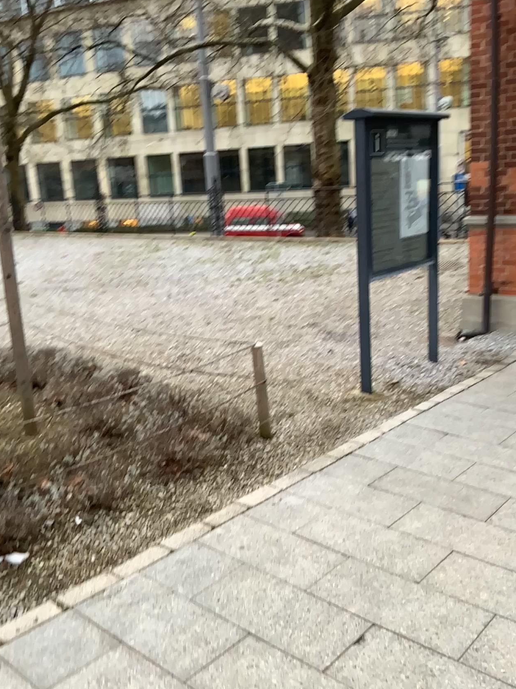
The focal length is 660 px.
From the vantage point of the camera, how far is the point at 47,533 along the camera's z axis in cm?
286

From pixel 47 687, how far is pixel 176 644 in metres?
0.40

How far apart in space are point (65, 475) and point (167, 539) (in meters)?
0.70

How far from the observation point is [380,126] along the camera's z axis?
15.3 feet

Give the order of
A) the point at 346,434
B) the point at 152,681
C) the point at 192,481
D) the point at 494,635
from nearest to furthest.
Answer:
the point at 152,681 < the point at 494,635 < the point at 192,481 < the point at 346,434

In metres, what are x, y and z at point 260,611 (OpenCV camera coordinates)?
(0.01, 0.93, 2.32)

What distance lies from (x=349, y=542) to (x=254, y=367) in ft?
5.12

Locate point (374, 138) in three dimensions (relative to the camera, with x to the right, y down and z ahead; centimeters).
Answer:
(84, -148, 468)

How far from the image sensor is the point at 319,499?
10.3ft

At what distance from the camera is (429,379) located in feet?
16.2

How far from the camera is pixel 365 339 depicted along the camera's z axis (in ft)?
15.3

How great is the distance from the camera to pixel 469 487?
125 inches

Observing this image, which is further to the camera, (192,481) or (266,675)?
(192,481)

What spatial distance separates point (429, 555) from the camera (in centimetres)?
262

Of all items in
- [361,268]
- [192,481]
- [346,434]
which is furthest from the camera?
[361,268]

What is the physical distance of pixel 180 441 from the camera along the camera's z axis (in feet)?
11.8

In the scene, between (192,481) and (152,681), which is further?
(192,481)

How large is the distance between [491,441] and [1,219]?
301 cm

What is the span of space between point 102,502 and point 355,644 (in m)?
1.52

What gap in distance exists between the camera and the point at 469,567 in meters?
2.53

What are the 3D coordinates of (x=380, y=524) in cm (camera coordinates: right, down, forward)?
(53, 78, 287)

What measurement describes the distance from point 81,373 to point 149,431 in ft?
3.54

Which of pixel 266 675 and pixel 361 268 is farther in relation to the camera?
pixel 361 268
